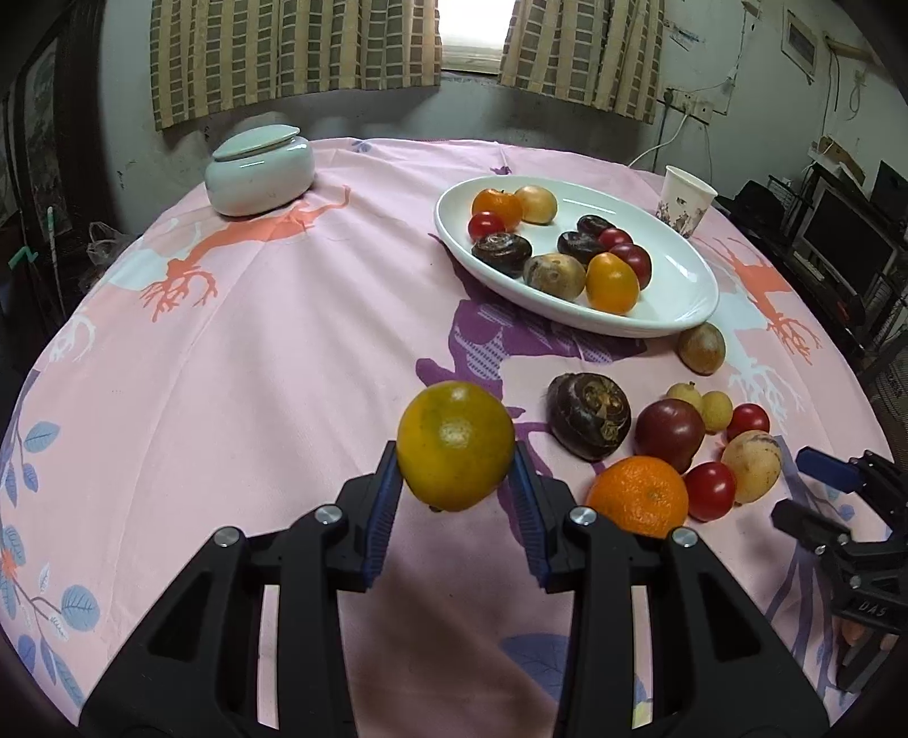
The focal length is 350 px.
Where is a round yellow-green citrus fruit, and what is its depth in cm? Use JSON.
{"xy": [455, 446], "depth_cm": 9.7}
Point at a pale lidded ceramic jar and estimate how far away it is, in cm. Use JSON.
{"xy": [260, 171], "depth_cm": 28.4}
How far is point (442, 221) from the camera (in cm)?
25.2
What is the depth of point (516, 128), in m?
0.867
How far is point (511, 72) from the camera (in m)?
0.649
